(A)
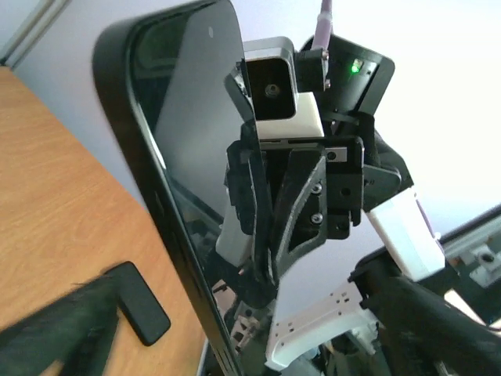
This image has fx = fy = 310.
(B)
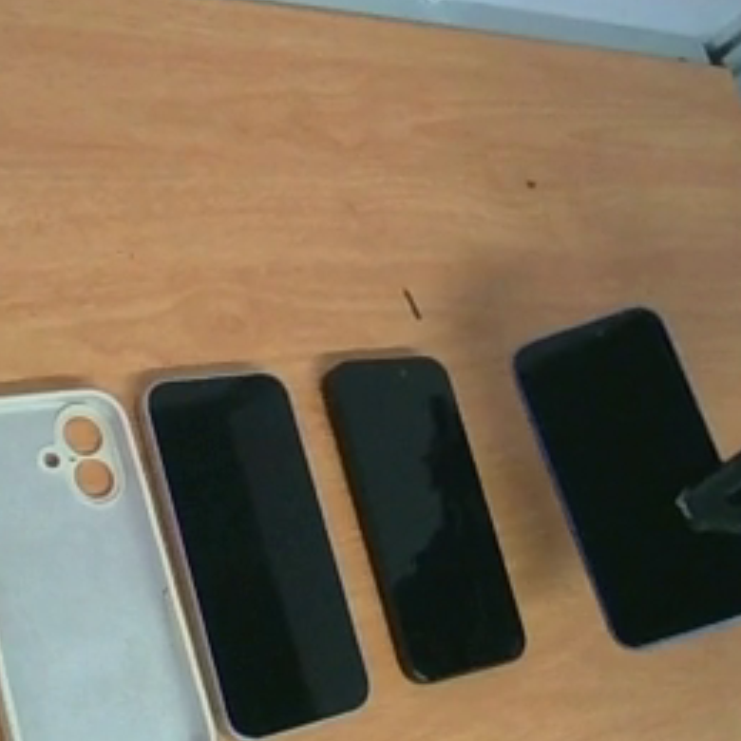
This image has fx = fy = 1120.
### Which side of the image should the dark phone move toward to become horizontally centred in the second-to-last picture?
right

